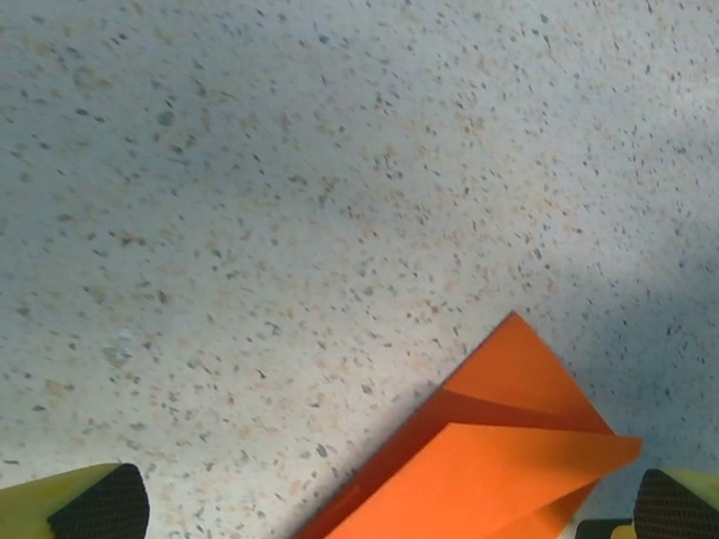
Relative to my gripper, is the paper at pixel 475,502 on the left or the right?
right
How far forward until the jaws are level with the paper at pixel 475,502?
about 7 centimeters
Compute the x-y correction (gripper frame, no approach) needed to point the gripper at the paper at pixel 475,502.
3 centimeters right, 8 centimeters down
